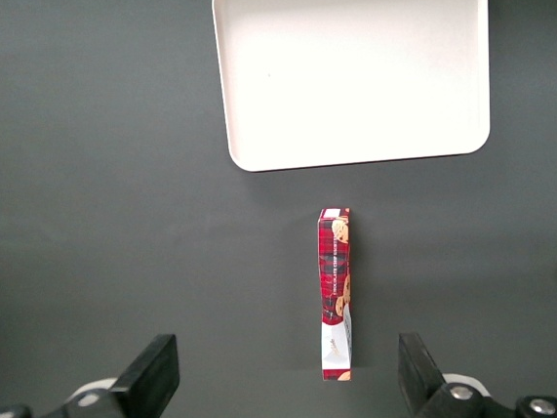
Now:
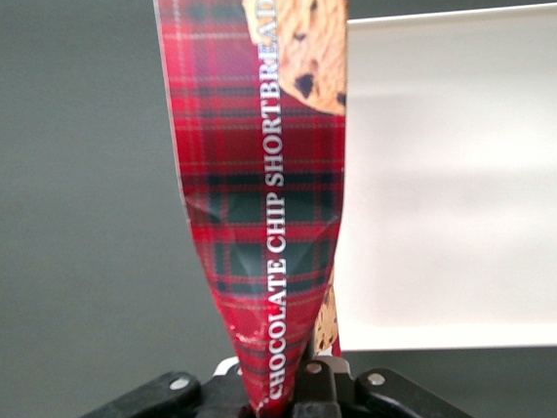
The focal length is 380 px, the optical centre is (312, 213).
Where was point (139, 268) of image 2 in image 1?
[163, 125]
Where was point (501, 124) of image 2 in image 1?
[373, 28]
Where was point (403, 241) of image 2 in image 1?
[321, 100]
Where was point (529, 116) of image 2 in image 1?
[388, 23]
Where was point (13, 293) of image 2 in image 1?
[83, 146]
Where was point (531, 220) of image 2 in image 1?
[394, 85]
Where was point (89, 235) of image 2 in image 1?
[132, 105]
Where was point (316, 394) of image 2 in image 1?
on the gripper
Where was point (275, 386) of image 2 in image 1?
moved
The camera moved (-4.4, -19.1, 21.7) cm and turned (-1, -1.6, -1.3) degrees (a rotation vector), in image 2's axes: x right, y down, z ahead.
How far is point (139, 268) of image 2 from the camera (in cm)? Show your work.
In image 1: (163, 125)
Lens distortion: small
Corrected for the turn = (163, 125) rotated by (1, 1.6, 1.3) degrees = (177, 116)
Disparity in y = 116 - 268 = -152 px
Pixels from centre = 116 - 213 = -97 px
Depth = (focal length · move down - pixels from centre · move ahead) / disparity = (380 · (-19.1) - (-97) · 21.7) / (-152) = (-7258 - (-2104.9)) / (-152) = -5153.1 / (-152) = 33.9 cm
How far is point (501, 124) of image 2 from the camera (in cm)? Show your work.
In image 1: (373, 28)
Lens distortion: small
Corrected for the turn = (373, 28) rotated by (1, 1.6, 1.3) degrees = (389, 20)
Disparity in x = 389 - 501 = -112 px
Pixels from centre = 389 - 312 = 77 px
Depth = (focal length · move right - pixels from centre · move ahead) / disparity = (380 · (-4.4) - 77 · 21.7) / (-112) = (-1672 - 1670.9) / (-112) = -3342.9 / (-112) = 29.8 cm
